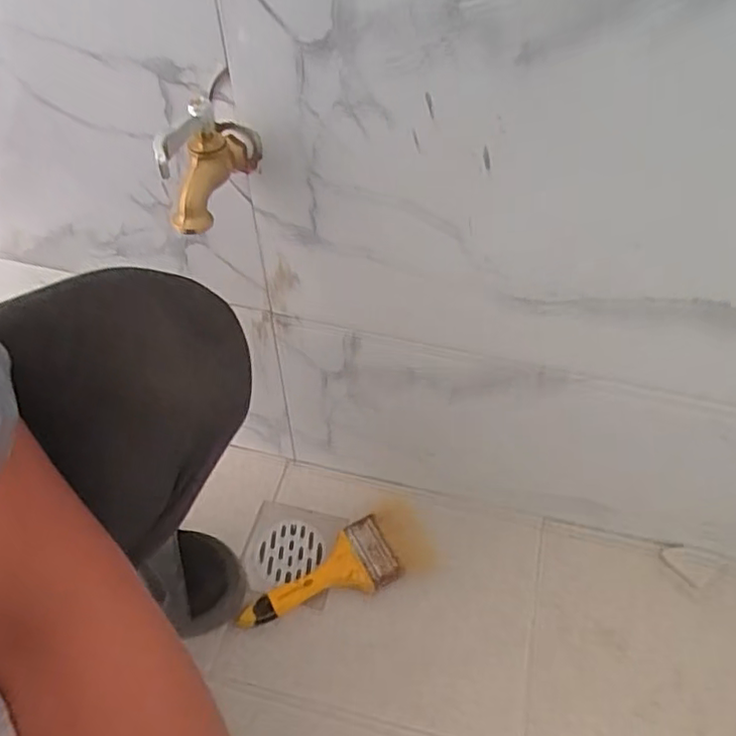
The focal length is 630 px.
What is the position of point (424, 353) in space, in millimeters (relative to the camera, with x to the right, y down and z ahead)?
(47, -12, 525)

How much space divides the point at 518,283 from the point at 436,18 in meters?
0.182

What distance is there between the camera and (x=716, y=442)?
521 millimetres

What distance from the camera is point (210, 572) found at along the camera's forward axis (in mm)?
654

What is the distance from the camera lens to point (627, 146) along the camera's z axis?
0.369m

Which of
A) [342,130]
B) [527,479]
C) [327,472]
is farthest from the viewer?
[327,472]

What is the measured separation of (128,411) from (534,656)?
18.87 inches

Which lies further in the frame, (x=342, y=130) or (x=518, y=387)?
(x=518, y=387)

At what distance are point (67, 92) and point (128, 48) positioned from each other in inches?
2.68

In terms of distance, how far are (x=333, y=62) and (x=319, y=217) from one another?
0.382ft

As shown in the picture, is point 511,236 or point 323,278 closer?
point 511,236

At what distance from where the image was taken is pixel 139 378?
0.327 m

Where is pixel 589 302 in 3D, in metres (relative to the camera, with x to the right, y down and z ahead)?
(0.153, -0.045, 0.435)

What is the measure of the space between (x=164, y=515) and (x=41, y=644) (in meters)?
0.116

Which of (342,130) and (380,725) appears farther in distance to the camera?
(380,725)

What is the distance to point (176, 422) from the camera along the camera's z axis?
1.093 feet

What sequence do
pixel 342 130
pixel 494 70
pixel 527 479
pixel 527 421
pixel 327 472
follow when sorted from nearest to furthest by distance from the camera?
pixel 494 70 < pixel 342 130 < pixel 527 421 < pixel 527 479 < pixel 327 472

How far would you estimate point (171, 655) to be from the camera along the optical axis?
0.288 metres

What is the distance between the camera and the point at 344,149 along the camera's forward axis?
0.384 metres

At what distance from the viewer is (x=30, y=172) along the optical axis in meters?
0.482

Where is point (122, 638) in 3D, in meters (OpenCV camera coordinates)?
(-0.107, 0.118, 0.273)

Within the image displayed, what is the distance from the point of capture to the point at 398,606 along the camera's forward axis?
638 mm

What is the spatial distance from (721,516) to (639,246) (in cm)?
35.8
